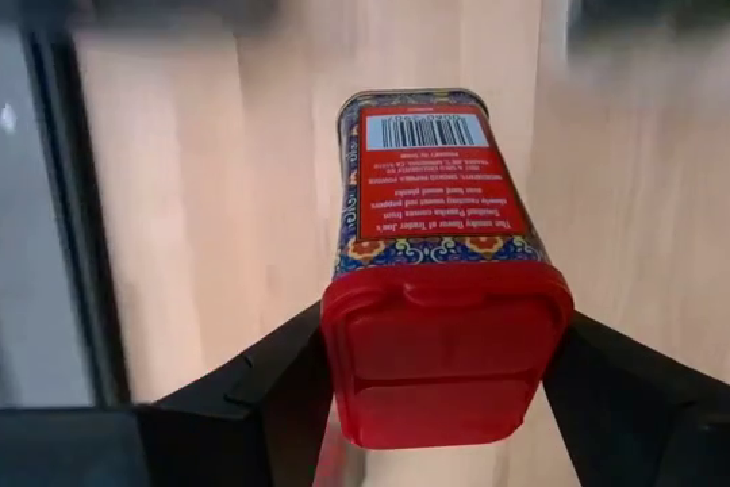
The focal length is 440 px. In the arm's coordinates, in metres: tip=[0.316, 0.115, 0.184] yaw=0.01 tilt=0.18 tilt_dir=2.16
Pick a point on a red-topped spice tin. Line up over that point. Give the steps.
Red-topped spice tin: at (444, 292)
Going straight down, the gripper lands at: (438, 324)
Error right in the image ≈ 0.001 m
Error up in the image ≈ 0.018 m
Image right, in the arm's axes = (cos(yaw), sin(yaw)) = (cos(0.01), sin(0.01)) = (1.000, 0.010)
Image up, in the arm's axes = (-sin(yaw), cos(yaw)) = (-0.010, 1.000)
Move = error right × image right + error up × image up = 0.001 × (1.000, 0.010) + 0.018 × (-0.010, 1.000) = (0.001, 0.018) m
Goal = tip + move = (0.316, 0.115) + (0.001, 0.018) = (0.317, 0.133) m
Length of the move = √(0.001² + 0.018²) = 0.018 m
Lined up already (within 0.02 m)? 0.018 < 0.02, so yes
